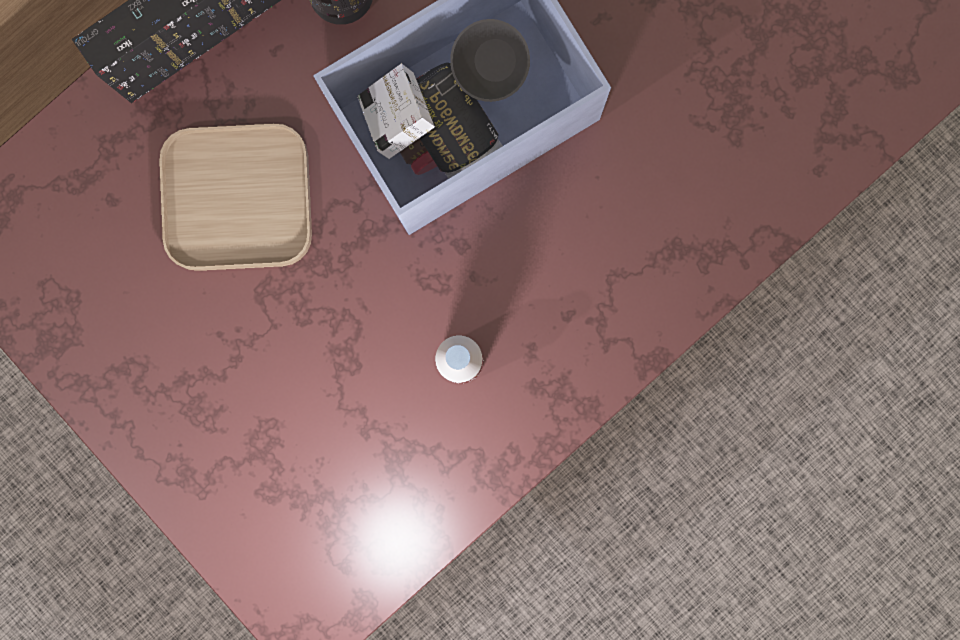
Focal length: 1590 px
Seen from the camera, the jar seen at <454, 123> lies at a depth of 198 cm.
The depth at the bottle seen at <459, 359> is 194 cm.
Straight-line distance, the bottle seen at <459, 359> to the spot at pixel <528, 150>: 29 cm.
